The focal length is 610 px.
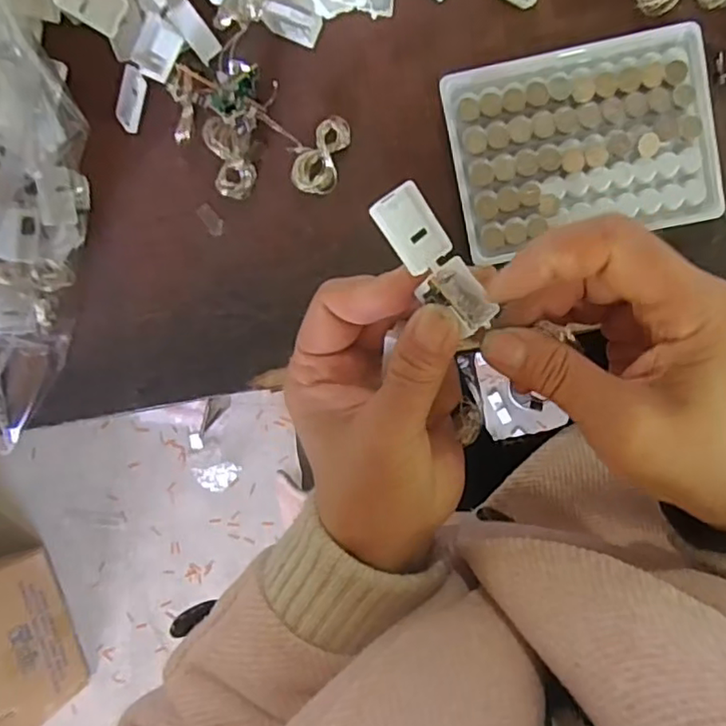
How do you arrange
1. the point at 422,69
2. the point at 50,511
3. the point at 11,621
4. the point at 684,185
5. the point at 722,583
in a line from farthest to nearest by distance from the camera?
the point at 50,511, the point at 11,621, the point at 422,69, the point at 684,185, the point at 722,583

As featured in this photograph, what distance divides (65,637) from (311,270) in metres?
1.055

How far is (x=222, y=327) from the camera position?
1.186 ft

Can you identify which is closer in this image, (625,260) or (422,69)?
(625,260)

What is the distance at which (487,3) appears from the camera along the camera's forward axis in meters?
0.320

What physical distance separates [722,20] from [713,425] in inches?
9.06

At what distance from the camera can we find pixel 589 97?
30.1 cm

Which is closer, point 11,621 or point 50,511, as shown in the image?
point 11,621

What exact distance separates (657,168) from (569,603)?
220 millimetres

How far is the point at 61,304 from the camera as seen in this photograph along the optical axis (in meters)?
0.368

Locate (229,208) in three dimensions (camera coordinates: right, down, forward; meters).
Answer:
(-0.068, -0.080, 0.350)

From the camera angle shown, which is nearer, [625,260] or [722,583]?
[625,260]

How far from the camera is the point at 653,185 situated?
0.988 ft

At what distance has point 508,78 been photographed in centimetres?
31.3

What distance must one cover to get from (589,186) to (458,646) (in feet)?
0.754

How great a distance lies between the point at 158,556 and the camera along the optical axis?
3.736 feet

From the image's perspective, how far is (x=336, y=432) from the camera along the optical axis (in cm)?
24.3

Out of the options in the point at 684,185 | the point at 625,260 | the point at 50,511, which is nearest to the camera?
the point at 625,260

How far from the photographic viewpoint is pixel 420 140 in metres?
0.332

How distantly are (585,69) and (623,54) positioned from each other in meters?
0.021

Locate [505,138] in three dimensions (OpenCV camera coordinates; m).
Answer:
(0.072, -0.110, 0.307)

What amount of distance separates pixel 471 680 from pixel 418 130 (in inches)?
10.50

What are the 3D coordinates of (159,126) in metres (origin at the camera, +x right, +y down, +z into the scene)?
(-0.100, -0.119, 0.346)
